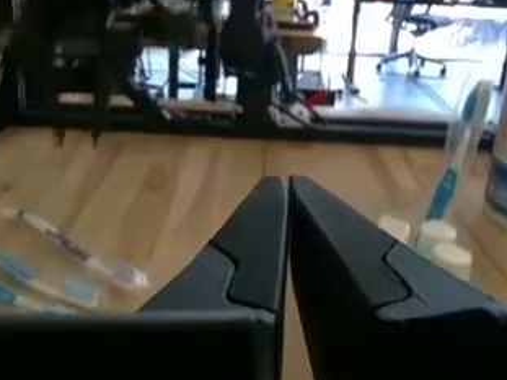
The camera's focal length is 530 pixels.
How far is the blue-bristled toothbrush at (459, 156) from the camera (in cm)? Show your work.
True size ≈ 9.9 cm
Opposite edges: (438, 218), (486, 81)
Apparent size = √((486 - 438)² + (218 - 81)²) = 145 px
Depth = focal length · true size / apparent size = 530 · 9.9 / 145 = 36.2 cm
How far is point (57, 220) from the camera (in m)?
0.53
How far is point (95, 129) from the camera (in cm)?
77.0
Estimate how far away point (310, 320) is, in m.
0.09
